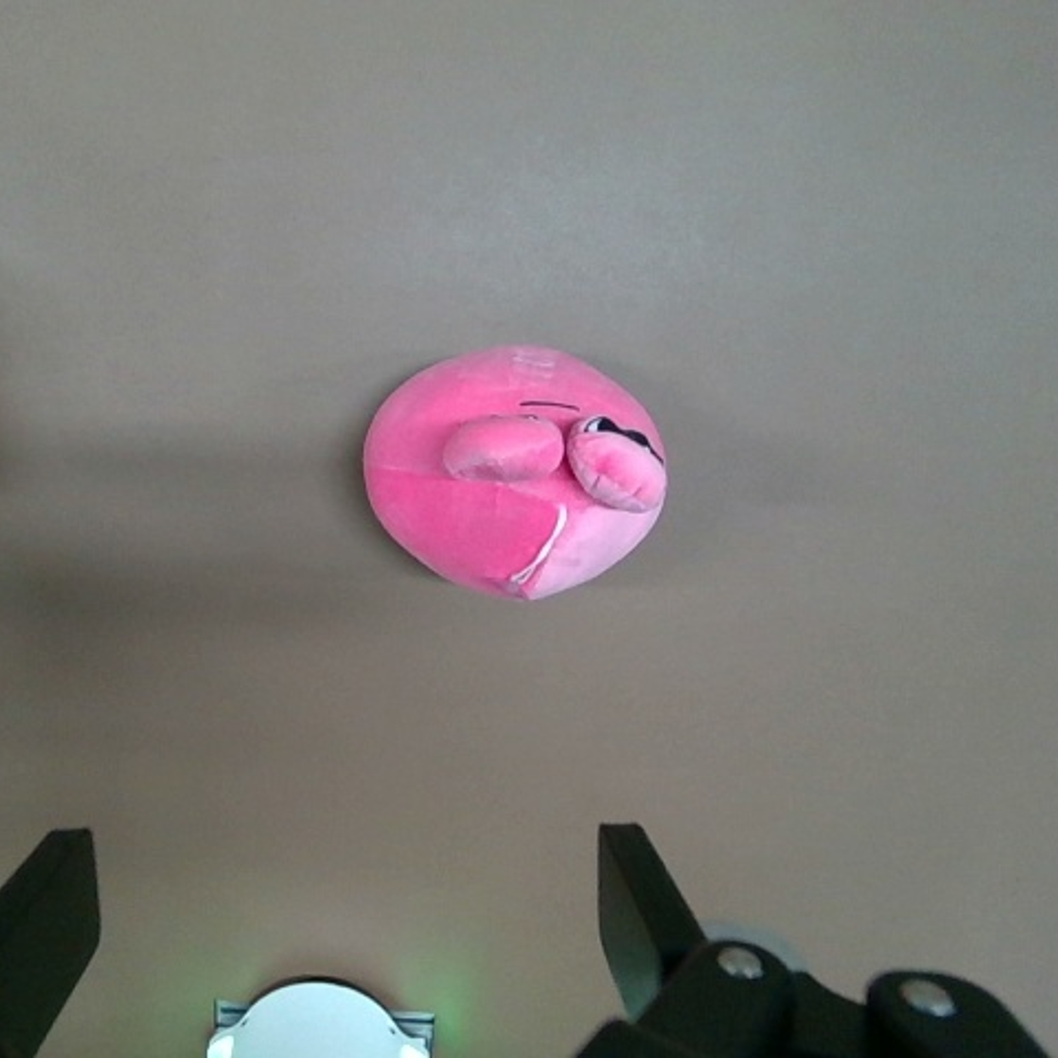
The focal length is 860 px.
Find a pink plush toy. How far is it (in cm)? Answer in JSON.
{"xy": [514, 463], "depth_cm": 41.8}
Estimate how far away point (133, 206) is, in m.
0.567
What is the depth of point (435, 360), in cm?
58.7
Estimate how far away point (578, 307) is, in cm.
57.6
